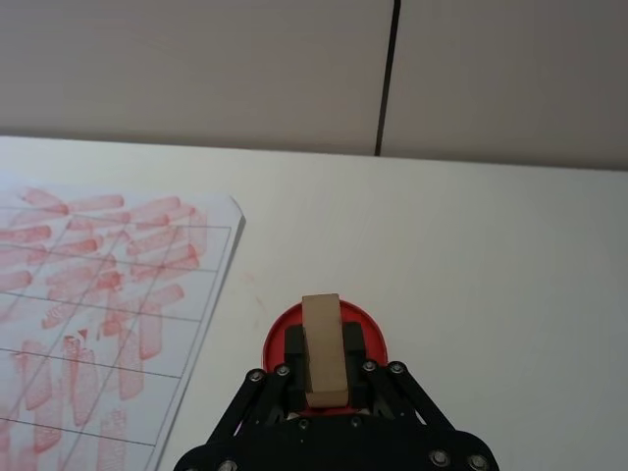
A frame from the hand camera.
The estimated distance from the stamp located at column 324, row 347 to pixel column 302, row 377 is sixteen millimetres.
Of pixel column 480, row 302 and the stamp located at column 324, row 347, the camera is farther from pixel column 480, row 302.
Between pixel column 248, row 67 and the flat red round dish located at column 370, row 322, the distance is two hundred nine millimetres.
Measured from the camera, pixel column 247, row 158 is three hundred millimetres away.
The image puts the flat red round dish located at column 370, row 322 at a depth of two hundred six millimetres.
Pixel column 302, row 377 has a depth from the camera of one hundred forty-six millimetres.
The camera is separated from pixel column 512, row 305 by two hundred twenty-seven millimetres.
